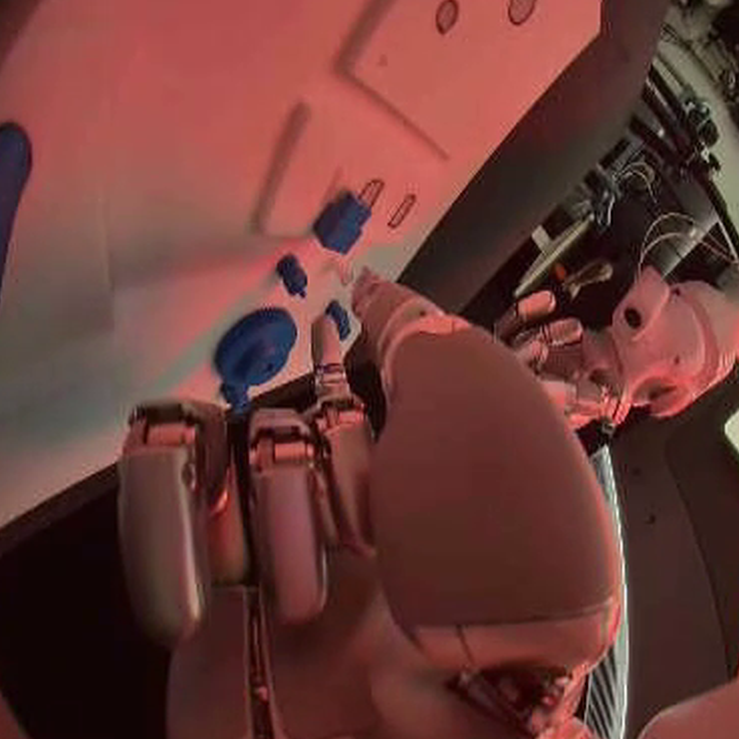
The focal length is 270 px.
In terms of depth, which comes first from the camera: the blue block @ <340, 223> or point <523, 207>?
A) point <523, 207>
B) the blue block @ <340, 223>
B

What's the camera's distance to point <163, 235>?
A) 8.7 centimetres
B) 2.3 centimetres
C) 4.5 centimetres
A

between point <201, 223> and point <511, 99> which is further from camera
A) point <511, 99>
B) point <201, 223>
A

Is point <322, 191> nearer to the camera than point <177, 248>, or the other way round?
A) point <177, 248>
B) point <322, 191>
A

